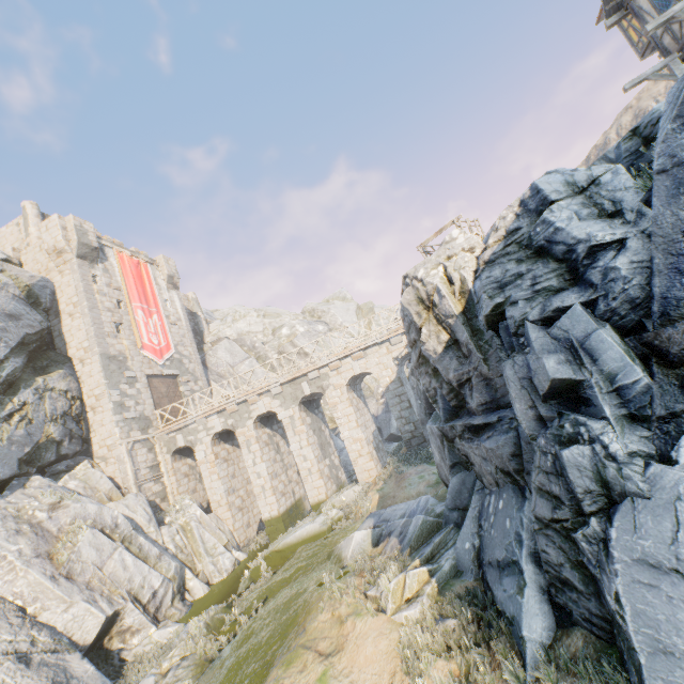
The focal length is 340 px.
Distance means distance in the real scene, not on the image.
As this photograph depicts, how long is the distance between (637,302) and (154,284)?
97.0ft

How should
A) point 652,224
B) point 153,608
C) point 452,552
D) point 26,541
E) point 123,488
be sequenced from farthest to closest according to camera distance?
point 123,488
point 153,608
point 26,541
point 452,552
point 652,224

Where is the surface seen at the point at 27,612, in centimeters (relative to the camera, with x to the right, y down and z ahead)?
(-1032, 889, 1122)

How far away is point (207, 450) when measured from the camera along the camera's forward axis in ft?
67.1

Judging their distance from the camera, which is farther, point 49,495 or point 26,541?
point 49,495

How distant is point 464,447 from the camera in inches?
358

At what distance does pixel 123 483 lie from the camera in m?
18.8

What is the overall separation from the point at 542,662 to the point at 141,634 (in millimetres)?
14529

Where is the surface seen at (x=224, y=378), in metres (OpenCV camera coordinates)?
(-10.82, 3.41, 31.61)

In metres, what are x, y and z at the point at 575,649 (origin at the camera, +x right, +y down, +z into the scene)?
(3.32, 4.36, 4.86)

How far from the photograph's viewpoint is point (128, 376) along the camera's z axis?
21.4m

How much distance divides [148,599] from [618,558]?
54.3 ft

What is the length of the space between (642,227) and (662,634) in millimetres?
5465

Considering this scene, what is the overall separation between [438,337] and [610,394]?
448 centimetres

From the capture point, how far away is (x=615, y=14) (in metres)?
12.9

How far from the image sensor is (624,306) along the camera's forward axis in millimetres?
5176

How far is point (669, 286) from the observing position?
15.2 feet

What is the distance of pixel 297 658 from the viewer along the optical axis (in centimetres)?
728

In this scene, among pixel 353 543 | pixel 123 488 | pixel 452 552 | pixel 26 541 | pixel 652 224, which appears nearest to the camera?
pixel 652 224

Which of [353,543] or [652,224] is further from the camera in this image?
[353,543]

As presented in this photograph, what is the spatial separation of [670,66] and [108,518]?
1076 inches

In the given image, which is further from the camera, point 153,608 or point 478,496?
point 153,608

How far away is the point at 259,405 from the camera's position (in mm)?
19766
